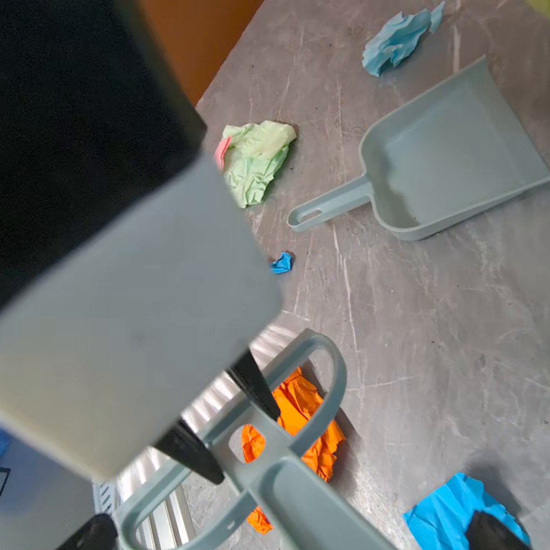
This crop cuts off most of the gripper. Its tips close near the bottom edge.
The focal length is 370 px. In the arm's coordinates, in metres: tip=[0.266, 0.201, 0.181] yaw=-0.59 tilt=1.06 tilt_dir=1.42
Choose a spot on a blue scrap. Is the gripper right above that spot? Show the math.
Blue scrap: at (437, 520)
Going straight down, the gripper lands at: (298, 531)
Offset right in the picture ≈ -0.012 m (as if seen from straight overhead; perspective puts the point's pixel right of the landing spot)
Offset up in the picture ≈ -0.002 m
Picture right, in the arm's axes = (cos(yaw), sin(yaw)) = (cos(-0.59), sin(-0.59)) = (0.831, -0.556)
Picture up, in the arm's axes = (-sin(yaw), cos(yaw)) = (0.556, 0.831)
Move = offset right · picture right + offset up · picture up = -0.012 · (0.831, -0.556) + (-0.002) · (0.556, 0.831) = (-0.011, 0.005) m
Goal = tip + move = (0.266, 0.201) + (-0.011, 0.005) = (0.255, 0.206) m
Distance to move = √((-0.011)² + 0.005²) = 0.012 m
Lined up (within 0.02 m)? 0.012 < 0.02, so yes
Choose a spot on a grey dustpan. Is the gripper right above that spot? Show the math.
Grey dustpan: at (448, 155)
Going straight down, the gripper lands at: (298, 531)
Offset right in the picture ≈ 0.039 m
Offset up in the picture ≈ 0.243 m
Picture right, in the arm's axes = (cos(yaw), sin(yaw)) = (cos(-0.59), sin(-0.59)) = (0.831, -0.556)
Picture up, in the arm's axes = (-sin(yaw), cos(yaw)) = (0.556, 0.831)
Move = offset right · picture right + offset up · picture up = 0.039 · (0.831, -0.556) + 0.243 · (0.556, 0.831) = (0.168, 0.180) m
Goal = tip + move = (0.266, 0.201) + (0.168, 0.180) = (0.434, 0.381) m
Distance to move = √(0.168² + 0.180²) = 0.246 m
Lined up (within 0.02 m)? 0.246 ≥ 0.02, so no
